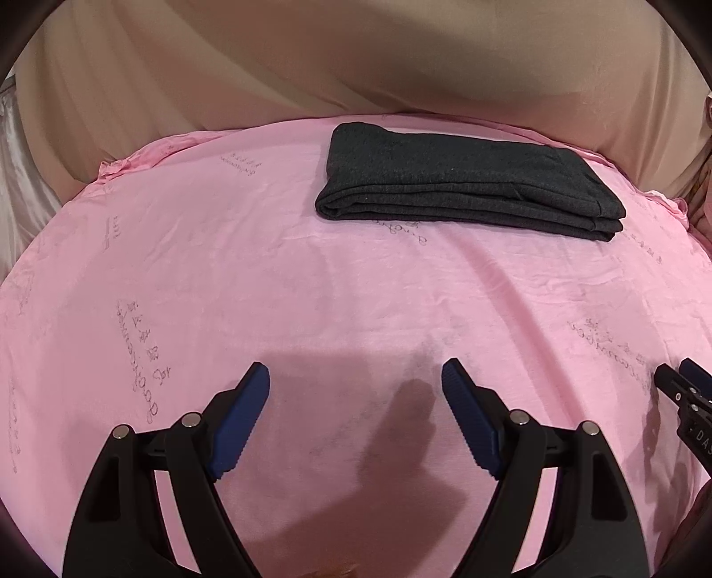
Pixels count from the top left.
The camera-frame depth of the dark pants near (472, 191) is 19.0 centimetres.
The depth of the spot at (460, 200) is 19.3 centimetres.
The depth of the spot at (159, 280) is 17.9 centimetres.
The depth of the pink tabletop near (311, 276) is 17.5 centimetres.
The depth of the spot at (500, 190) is 18.6 centimetres.
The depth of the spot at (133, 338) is 14.1 centimetres.
